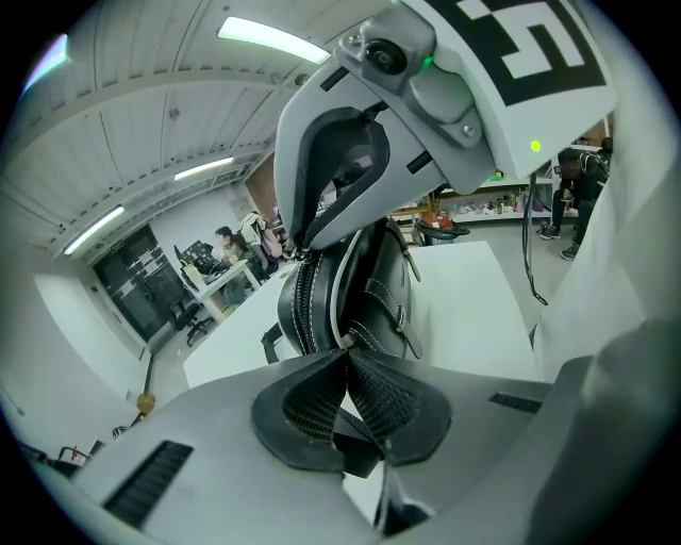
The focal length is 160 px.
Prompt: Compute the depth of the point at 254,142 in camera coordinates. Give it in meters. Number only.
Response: 2.576

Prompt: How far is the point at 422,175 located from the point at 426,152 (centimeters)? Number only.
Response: 1.1

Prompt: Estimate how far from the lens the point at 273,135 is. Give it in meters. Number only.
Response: 2.543

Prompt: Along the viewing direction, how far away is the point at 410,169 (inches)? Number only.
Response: 2.6

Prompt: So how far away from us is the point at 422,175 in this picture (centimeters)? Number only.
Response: 6.6

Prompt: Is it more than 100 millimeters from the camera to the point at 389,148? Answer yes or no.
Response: no

